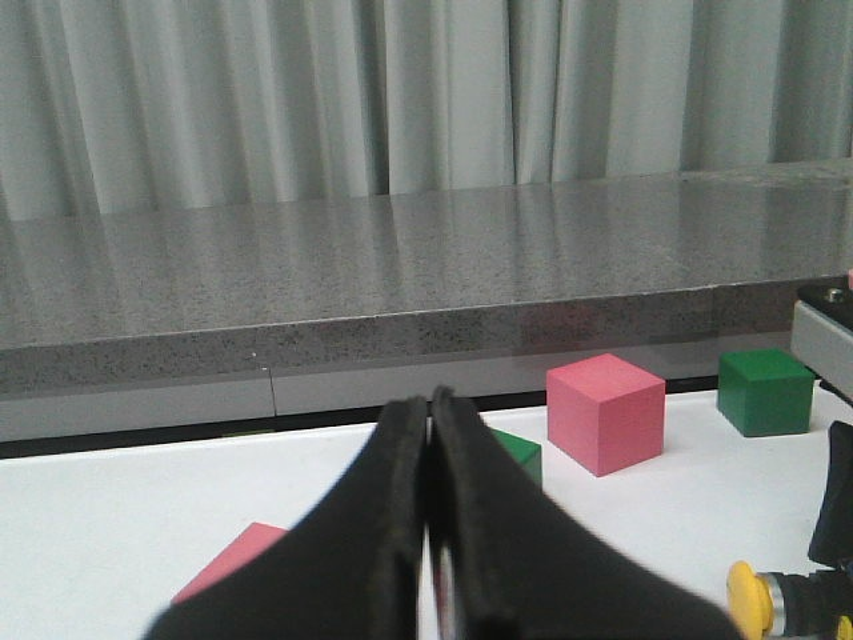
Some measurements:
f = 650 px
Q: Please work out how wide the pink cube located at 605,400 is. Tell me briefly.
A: Best guess: 8.2 cm.
